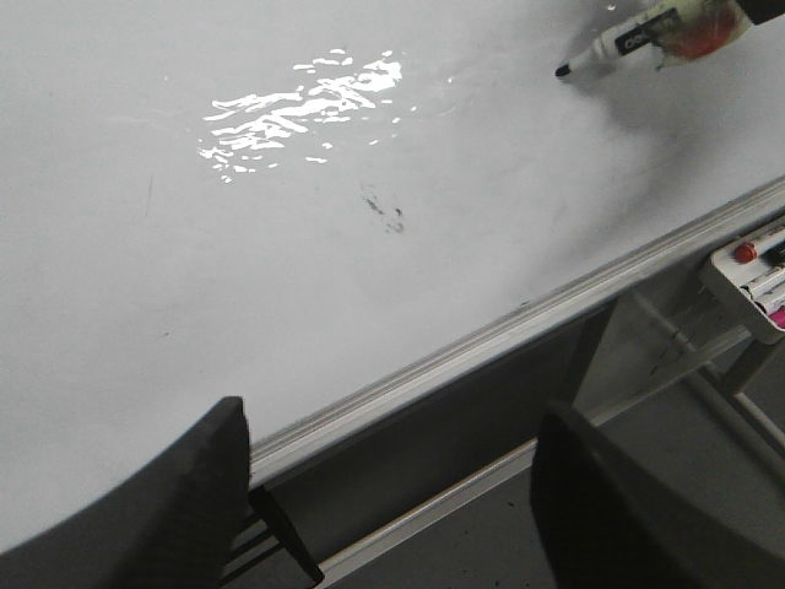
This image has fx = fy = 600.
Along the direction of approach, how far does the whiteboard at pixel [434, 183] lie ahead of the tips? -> 19.1 centimeters
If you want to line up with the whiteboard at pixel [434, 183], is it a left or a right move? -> Right
